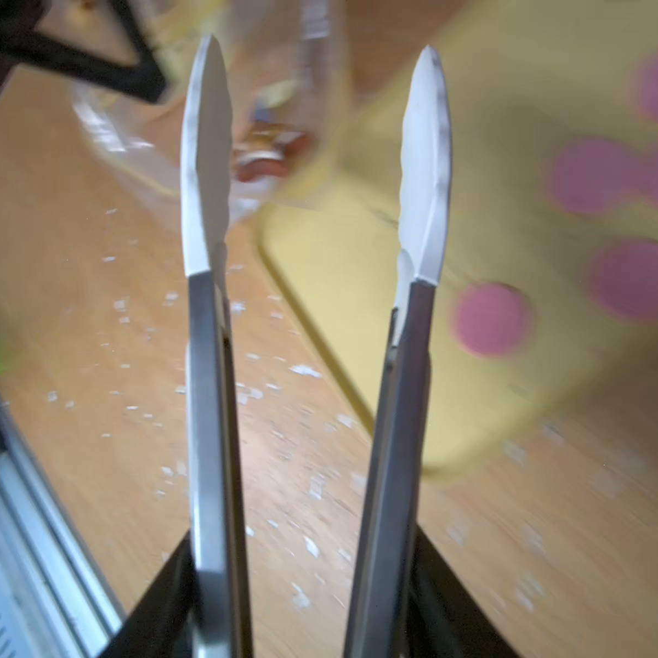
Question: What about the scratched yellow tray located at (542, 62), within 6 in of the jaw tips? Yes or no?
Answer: No

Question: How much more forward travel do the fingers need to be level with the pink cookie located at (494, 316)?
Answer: 141 mm

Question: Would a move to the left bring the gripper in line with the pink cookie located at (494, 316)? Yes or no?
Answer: No

